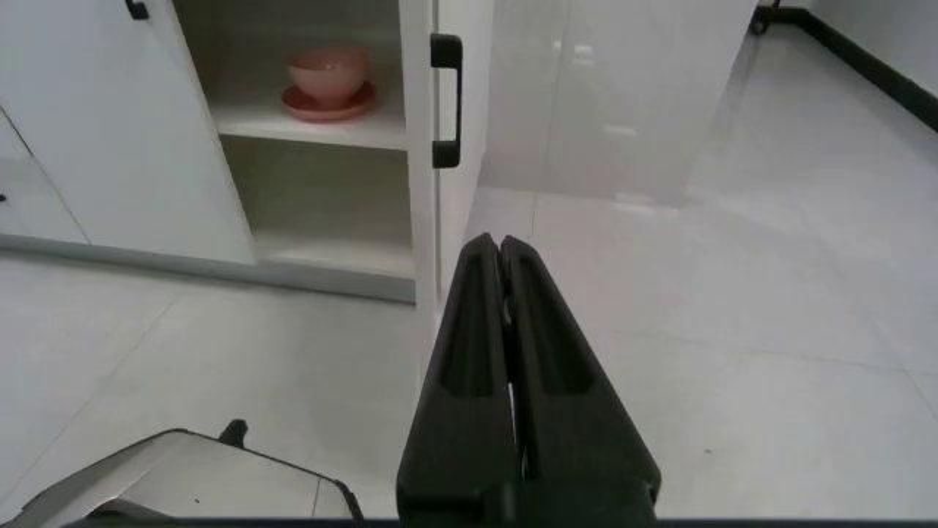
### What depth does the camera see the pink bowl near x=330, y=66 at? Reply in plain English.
Approximately 32.8 in.

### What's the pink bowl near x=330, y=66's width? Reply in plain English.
My estimate is 4.9 in.

